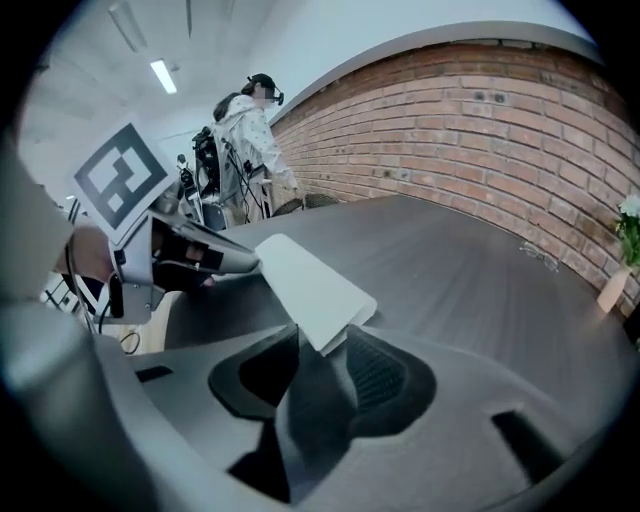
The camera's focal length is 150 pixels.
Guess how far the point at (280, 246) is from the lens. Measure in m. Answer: 0.19
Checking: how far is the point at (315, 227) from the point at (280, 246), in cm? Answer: 14
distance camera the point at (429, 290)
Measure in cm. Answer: 16
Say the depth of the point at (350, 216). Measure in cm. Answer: 37
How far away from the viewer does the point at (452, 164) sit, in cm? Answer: 41
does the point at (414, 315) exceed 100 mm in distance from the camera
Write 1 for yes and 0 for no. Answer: 1
